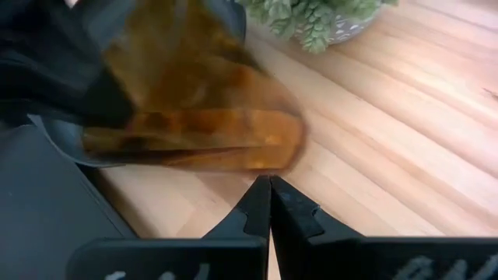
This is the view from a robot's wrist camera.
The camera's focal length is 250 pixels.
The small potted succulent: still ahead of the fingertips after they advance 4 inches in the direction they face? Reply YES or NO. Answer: NO.
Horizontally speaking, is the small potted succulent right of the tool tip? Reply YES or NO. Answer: YES.
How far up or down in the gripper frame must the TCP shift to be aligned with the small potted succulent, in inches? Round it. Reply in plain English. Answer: Go 3 inches up.
